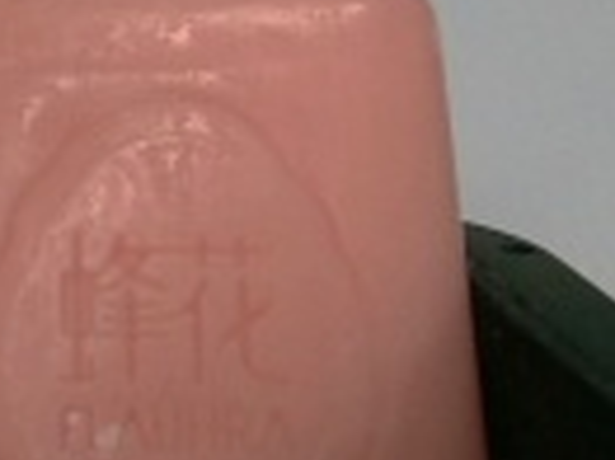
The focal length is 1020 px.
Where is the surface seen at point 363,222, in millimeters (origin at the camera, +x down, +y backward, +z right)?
(-1, -85, 4)

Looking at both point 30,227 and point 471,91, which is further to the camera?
point 471,91

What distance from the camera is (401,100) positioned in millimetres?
89

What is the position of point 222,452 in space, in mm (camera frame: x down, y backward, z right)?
(17, -77, -6)

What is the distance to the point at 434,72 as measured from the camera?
0.304 feet

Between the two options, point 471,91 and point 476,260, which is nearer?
point 476,260

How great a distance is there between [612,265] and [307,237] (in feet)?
0.462

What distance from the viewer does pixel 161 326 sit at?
0.078m

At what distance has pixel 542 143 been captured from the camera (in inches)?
8.67

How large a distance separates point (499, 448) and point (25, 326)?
0.130ft

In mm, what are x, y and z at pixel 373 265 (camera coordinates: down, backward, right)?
(3, -84, 5)

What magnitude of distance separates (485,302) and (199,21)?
33mm

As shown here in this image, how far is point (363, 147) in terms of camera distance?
0.283 feet

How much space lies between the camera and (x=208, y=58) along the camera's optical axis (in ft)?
0.276

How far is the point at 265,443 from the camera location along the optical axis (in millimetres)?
78

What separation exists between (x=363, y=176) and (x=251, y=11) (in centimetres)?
1.6

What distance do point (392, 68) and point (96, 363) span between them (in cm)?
3.5

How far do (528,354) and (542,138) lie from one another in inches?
5.56

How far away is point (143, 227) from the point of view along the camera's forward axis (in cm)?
7.9

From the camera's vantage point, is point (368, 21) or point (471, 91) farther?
point (471, 91)

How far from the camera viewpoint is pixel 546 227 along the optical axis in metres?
0.212
